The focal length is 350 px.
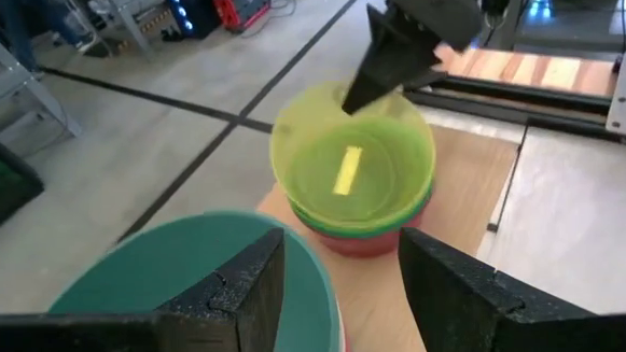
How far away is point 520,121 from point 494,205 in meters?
0.318

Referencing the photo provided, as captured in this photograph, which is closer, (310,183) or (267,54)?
(310,183)

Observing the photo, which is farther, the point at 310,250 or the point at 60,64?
the point at 60,64

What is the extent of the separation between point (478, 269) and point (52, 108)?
2.954m

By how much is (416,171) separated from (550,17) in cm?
223.3

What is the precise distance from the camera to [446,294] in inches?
3.01

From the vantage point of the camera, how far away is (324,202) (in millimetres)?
260

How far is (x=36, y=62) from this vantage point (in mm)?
3573

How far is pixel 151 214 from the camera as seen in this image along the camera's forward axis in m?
1.738

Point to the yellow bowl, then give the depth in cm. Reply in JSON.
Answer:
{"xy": [352, 171], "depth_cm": 26.8}

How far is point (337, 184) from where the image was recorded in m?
0.266

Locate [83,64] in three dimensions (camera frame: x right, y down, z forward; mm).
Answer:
(-2183, -1065, 3291)

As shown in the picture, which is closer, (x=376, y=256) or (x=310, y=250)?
(x=310, y=250)

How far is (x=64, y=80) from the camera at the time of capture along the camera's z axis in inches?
127.42

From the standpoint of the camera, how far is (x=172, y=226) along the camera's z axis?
192mm

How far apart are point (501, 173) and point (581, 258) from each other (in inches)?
7.40

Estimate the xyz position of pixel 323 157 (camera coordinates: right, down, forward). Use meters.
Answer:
(0.008, -0.014, 0.276)

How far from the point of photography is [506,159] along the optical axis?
32.2 centimetres
